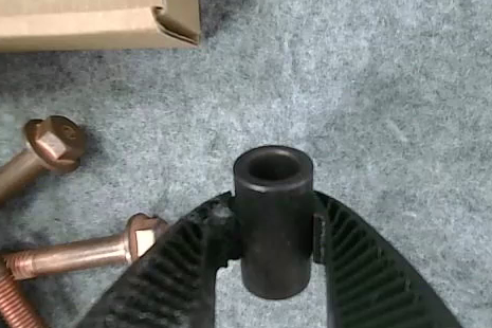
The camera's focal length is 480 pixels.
The true width of the black sleeve is 2 centimetres.
The longest side of the black sleeve is approximately 4 centimetres.
As far as I can tell, the black sleeve is 11 centimetres from the camera.
